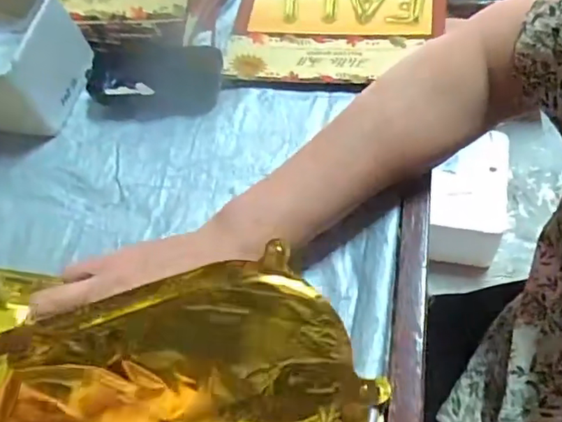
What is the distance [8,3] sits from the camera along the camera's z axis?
0.48m

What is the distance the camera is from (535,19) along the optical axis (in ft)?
1.02

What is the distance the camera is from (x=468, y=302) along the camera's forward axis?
542mm

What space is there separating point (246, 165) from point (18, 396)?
0.686 feet

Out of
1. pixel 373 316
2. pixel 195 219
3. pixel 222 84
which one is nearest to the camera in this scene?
pixel 373 316

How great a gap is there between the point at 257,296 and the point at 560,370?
0.22 meters

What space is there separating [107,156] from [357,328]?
252 mm

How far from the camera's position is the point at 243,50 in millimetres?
492

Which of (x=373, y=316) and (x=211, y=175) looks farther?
(x=211, y=175)

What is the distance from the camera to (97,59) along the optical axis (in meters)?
0.52

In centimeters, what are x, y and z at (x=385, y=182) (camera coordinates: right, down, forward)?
(7.2, -1.9, 36.6)

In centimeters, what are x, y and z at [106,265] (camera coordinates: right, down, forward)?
(-11.1, 3.4, 38.7)

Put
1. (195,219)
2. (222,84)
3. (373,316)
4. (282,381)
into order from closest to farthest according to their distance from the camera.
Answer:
(282,381), (373,316), (195,219), (222,84)

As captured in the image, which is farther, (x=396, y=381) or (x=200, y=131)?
(x=200, y=131)

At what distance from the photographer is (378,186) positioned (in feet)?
1.20

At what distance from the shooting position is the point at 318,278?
0.39 meters

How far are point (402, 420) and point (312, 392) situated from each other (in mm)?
56

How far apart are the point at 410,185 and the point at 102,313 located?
0.21m

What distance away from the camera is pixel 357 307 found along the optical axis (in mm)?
371

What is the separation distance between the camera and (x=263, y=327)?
33.1cm

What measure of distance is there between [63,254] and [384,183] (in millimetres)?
244

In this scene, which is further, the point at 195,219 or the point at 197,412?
the point at 195,219

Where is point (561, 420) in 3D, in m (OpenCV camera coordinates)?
(0.187, 0.140, 0.352)
